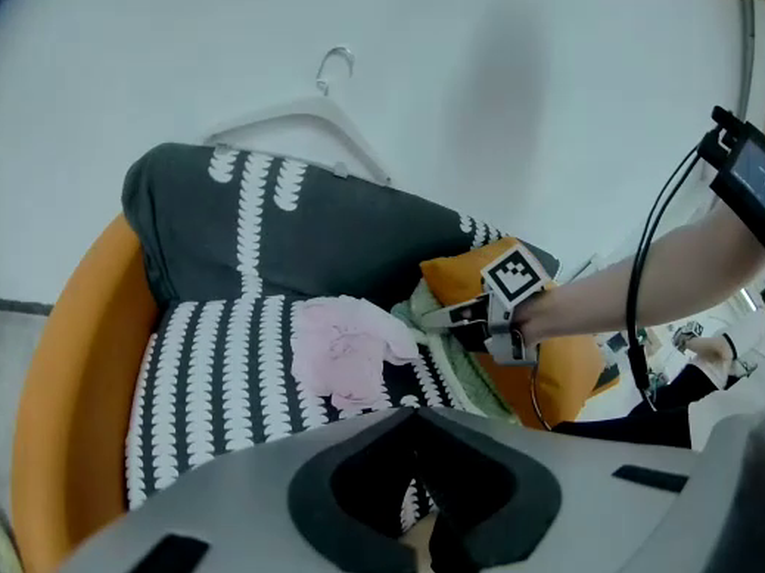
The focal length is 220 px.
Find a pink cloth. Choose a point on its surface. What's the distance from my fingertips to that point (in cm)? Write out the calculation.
Where the fingertips would meet: pixel (425, 404), depth ~ 11.0 cm
Pink cloth: pixel (353, 371), depth ~ 44.0 cm
Ahead = object depth - fingertip depth = 44.0 - 11.0 = 33.0 cm
Right of the fingertips ~ -12.5 cm
Down from the fingertips ~ 9.0 cm
Straight-line distance = sqrt(ahead**2 + right**2 + down**2) = sqrt(33.0**2 + (-12.5)**2 + 9.0**2) = 36.4 cm
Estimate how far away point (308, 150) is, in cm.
36.1
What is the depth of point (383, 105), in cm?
34.1
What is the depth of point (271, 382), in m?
0.352
